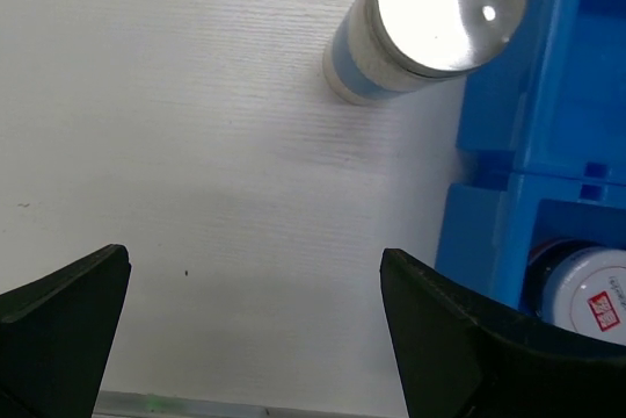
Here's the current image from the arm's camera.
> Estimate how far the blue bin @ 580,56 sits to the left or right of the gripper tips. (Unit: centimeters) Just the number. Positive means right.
22
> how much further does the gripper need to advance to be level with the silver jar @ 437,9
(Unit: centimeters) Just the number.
8
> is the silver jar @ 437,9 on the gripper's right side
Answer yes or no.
yes
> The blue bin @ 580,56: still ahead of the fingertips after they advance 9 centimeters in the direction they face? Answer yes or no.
yes
